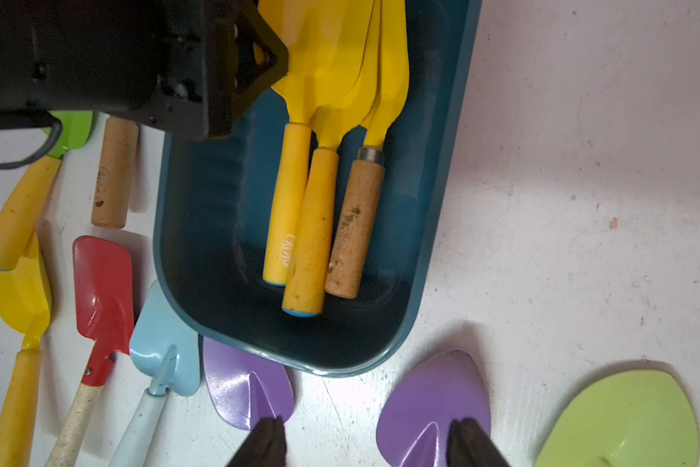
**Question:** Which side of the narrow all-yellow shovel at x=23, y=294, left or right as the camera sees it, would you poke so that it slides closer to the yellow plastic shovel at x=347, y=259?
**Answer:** left

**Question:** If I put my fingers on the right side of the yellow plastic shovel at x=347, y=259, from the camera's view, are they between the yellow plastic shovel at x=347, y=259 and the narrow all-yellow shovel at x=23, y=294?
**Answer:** no

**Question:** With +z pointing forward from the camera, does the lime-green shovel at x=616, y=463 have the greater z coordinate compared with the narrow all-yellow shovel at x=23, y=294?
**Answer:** no

